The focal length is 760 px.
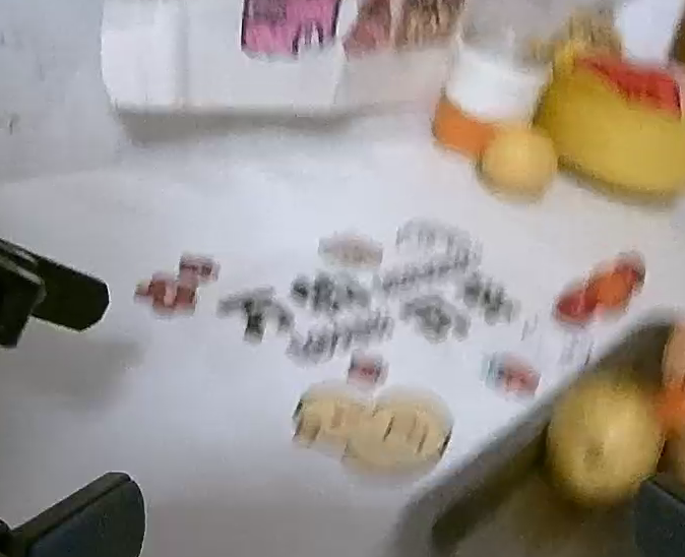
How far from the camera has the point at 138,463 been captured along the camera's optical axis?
28.1 centimetres

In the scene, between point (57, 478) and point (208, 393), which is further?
point (208, 393)

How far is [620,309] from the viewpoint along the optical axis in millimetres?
469

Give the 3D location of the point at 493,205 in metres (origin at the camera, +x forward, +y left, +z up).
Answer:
(0.571, -0.115, 0.056)

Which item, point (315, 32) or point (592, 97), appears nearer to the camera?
point (315, 32)

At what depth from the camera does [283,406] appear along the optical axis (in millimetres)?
330

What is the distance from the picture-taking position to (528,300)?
46.3 cm

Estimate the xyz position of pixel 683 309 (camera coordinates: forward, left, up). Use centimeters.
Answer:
(50.4, -24.2, -2.1)

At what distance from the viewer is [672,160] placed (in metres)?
0.609

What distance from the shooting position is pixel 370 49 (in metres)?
0.553

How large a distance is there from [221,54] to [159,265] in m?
0.161

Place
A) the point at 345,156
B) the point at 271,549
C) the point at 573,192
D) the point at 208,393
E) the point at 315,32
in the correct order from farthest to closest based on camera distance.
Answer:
1. the point at 573,192
2. the point at 345,156
3. the point at 315,32
4. the point at 208,393
5. the point at 271,549

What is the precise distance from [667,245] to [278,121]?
33.1cm

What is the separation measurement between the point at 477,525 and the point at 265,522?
8.6cm

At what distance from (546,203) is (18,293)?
19.39 inches

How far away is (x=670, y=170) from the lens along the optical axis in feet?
2.034

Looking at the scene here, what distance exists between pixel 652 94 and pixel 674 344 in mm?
293

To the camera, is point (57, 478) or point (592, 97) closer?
point (57, 478)

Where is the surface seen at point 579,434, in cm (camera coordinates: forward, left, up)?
(29.9, -9.7, -6.4)

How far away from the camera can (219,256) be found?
1.378ft

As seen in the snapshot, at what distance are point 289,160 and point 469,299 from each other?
18.6 centimetres

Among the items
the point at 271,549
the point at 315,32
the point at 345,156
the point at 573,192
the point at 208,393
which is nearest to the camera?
the point at 271,549

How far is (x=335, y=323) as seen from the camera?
1.294 feet
